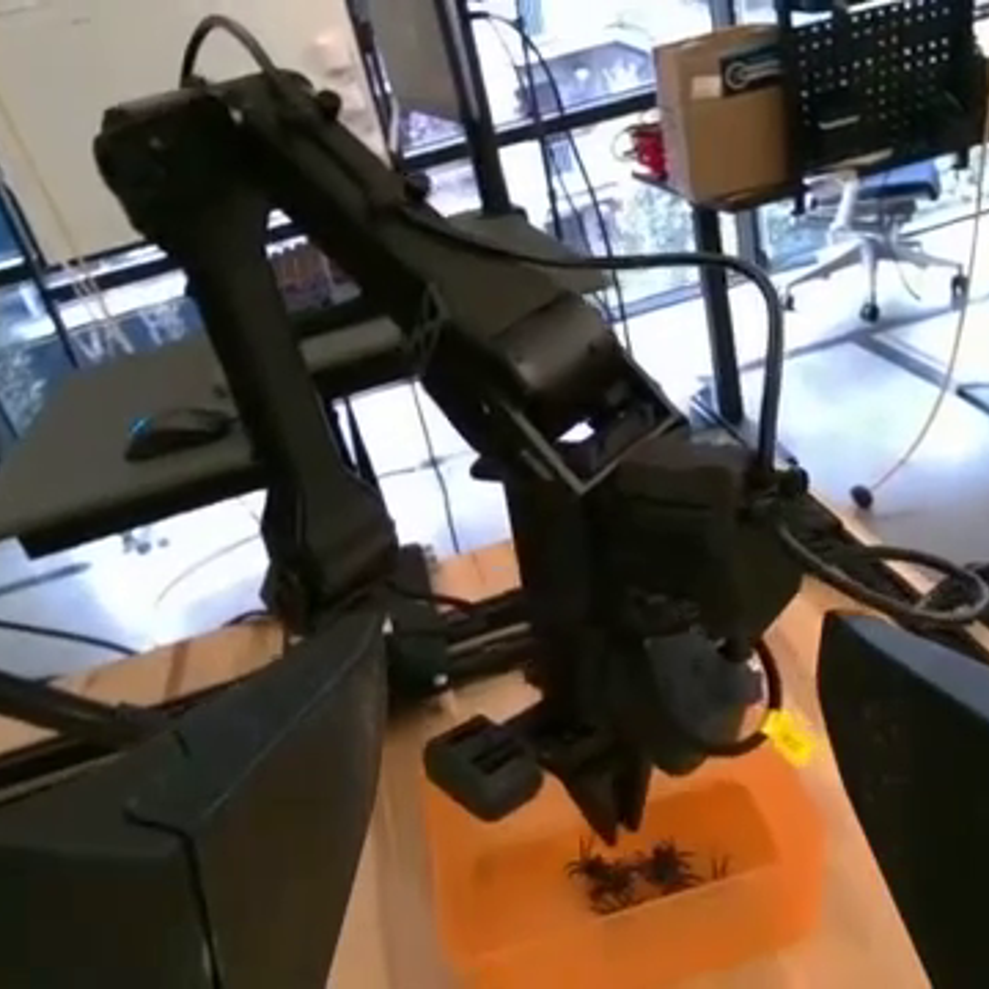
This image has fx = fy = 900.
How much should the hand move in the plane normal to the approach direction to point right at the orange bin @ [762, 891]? right by 9.4 cm, down by 25.7 cm
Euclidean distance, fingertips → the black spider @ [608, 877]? around 42.2 cm
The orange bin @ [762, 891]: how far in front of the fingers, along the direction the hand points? around 22.1 cm
